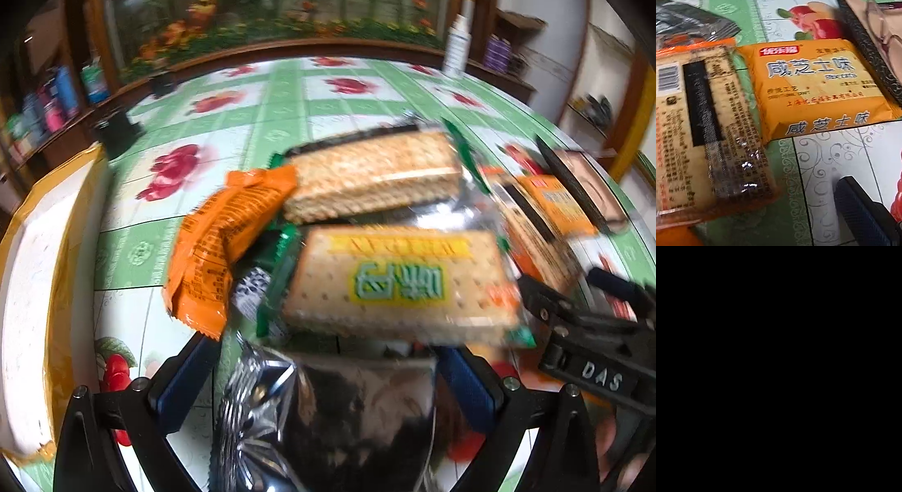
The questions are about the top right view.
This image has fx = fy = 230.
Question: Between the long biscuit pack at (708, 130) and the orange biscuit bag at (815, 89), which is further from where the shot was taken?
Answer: orange biscuit bag

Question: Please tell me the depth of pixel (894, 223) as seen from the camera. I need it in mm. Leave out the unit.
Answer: 73

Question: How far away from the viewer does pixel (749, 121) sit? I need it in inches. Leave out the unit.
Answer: 4.5

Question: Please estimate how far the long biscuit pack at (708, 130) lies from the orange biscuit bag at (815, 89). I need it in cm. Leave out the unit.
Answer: 6.6

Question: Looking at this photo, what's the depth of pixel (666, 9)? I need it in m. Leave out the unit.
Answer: 0.158

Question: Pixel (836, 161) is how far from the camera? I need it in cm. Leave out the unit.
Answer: 13.0

